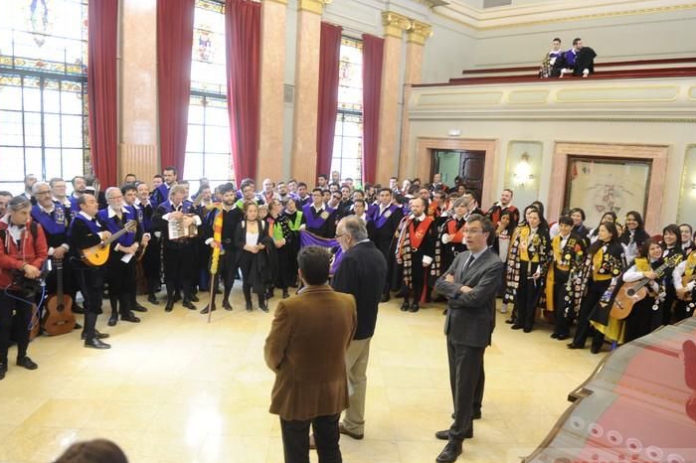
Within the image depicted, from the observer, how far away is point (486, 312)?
12.3 ft

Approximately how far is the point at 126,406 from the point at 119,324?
7.58 feet

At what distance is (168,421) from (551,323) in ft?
18.2

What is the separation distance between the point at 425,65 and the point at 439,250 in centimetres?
938

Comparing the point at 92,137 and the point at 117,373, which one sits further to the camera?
the point at 92,137

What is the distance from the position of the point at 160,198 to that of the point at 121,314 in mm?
2082

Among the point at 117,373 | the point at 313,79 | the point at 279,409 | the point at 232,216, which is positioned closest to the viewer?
the point at 279,409

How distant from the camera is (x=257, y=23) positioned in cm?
1117

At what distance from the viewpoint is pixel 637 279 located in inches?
234

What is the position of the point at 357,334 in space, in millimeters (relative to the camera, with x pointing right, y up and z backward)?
(72, -770, -3876)

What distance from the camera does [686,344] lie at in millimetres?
2630

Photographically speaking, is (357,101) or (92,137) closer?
(92,137)

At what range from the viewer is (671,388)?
6.66 ft

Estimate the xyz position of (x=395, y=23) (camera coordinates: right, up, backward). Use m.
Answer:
(1.30, 5.71, -14.18)

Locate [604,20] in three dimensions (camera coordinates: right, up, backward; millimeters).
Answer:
(7819, 6449, -15677)

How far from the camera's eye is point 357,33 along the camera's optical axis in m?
13.6

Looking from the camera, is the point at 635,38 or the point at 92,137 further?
the point at 635,38

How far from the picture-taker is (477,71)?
1686 cm

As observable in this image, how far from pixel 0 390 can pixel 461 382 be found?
4.11 meters

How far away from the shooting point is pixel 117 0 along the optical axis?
908 cm

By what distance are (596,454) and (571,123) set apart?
11.6 metres

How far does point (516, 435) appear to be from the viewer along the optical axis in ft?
14.5

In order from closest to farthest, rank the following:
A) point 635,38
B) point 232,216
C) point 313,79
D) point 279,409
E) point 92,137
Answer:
point 279,409 → point 232,216 → point 92,137 → point 313,79 → point 635,38
